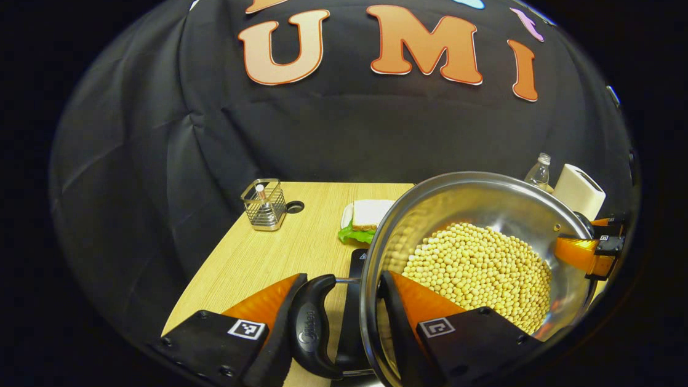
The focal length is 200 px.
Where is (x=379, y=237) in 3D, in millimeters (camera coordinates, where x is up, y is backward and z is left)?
(-35, -135, -25)

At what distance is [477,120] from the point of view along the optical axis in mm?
469

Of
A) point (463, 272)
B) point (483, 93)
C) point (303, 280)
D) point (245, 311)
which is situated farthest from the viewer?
point (483, 93)

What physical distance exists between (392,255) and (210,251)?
742 mm

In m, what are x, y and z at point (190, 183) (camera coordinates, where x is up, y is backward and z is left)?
(0.030, -0.520, 0.522)

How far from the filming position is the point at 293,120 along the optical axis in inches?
21.93

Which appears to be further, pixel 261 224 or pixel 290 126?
pixel 290 126

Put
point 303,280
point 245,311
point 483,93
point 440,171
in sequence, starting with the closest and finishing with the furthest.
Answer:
point 245,311
point 303,280
point 483,93
point 440,171

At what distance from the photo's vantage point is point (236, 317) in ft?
0.23

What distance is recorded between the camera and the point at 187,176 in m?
0.51

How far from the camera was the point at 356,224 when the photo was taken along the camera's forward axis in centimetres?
40.5

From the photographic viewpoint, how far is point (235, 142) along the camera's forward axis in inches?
24.28

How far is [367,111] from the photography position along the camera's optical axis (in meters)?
0.51

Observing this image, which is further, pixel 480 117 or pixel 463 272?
pixel 480 117

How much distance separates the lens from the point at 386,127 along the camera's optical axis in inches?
21.24

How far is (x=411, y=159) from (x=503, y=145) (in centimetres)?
35.5

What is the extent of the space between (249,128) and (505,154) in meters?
0.91

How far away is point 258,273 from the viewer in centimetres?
33.6

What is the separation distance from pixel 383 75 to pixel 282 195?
0.46m

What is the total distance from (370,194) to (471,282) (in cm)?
45.3

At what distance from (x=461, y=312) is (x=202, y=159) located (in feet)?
2.54

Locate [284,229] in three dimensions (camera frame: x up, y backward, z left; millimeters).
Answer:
(-102, -459, 146)

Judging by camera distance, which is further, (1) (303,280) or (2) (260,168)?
(2) (260,168)
